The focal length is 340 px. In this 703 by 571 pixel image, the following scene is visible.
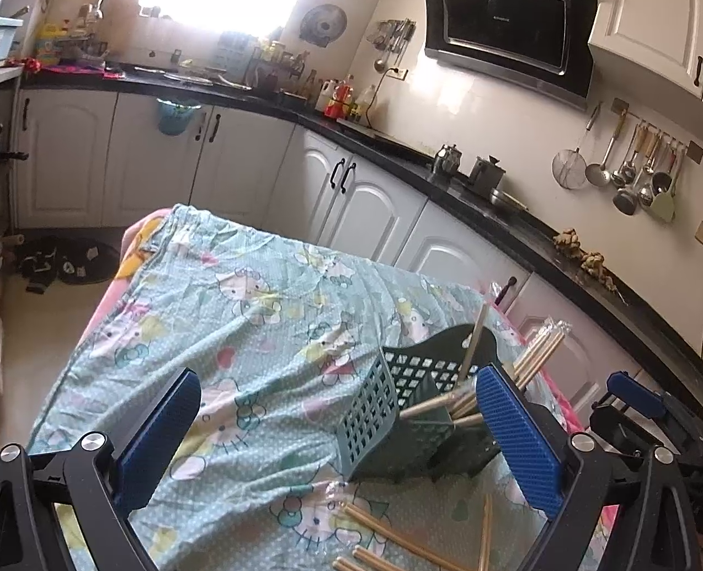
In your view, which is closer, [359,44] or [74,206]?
[74,206]

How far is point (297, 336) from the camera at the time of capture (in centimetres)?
44.3

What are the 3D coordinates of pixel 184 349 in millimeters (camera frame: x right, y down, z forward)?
(-182, 71, 338)

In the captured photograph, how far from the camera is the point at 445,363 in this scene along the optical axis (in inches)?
12.69

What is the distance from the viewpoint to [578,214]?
3.632 feet

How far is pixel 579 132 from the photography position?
1.05m

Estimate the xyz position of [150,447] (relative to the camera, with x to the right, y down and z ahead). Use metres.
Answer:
(-0.053, 0.043, 0.071)

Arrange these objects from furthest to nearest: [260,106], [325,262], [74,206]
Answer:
[260,106]
[74,206]
[325,262]

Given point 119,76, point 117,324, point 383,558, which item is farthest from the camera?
point 119,76

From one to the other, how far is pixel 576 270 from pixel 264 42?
73.15 inches

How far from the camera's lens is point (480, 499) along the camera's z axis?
0.32 metres

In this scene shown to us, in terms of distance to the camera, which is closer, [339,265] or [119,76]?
[339,265]

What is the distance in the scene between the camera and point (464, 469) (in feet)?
1.11

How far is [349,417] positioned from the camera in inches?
12.74

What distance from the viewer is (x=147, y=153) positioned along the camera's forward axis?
110.9cm

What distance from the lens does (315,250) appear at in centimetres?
67.4

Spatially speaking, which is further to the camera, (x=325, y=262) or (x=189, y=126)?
(x=189, y=126)

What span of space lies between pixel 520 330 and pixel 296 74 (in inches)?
70.43

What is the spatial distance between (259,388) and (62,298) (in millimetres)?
1105

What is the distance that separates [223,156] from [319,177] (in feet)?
1.44

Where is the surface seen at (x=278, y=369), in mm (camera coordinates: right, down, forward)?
(-83, 97, 378)

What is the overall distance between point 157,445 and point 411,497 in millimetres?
303

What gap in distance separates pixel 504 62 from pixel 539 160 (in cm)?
46.7
